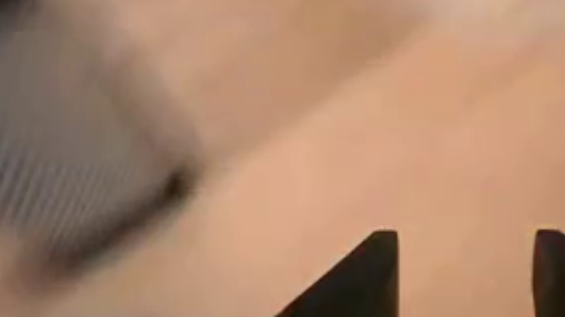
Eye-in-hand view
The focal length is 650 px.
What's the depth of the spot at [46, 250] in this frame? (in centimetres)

I'd say 29.2 centimetres.

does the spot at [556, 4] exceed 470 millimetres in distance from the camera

nope

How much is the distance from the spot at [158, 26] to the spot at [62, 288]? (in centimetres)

That's roughly 12.3 centimetres.

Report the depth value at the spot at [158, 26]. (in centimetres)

Its depth is about 31.8 centimetres.

